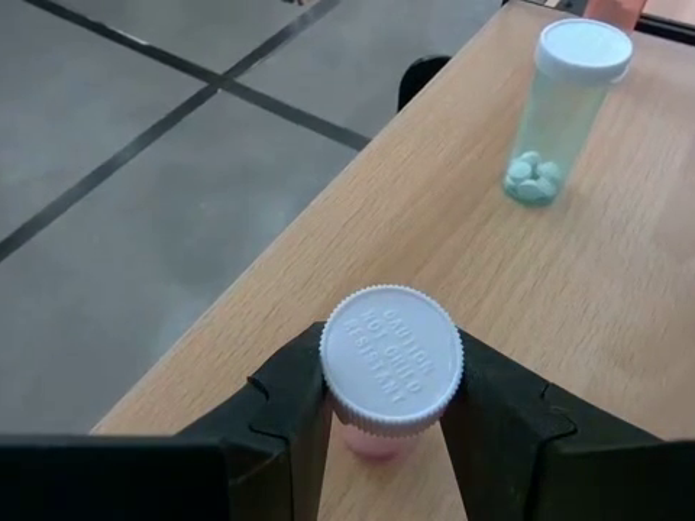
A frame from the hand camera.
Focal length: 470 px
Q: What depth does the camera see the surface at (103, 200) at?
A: 154.5 cm
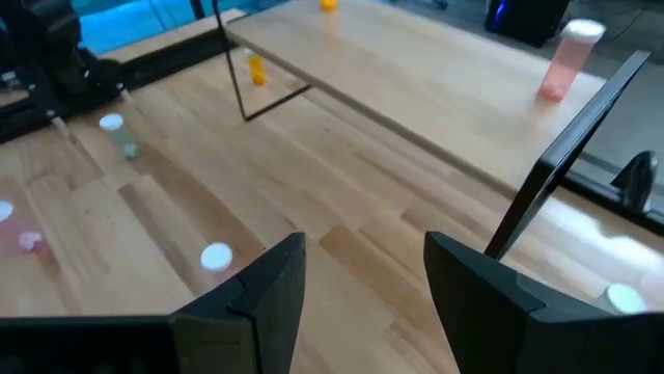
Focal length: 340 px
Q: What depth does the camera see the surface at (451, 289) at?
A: 8.6 cm
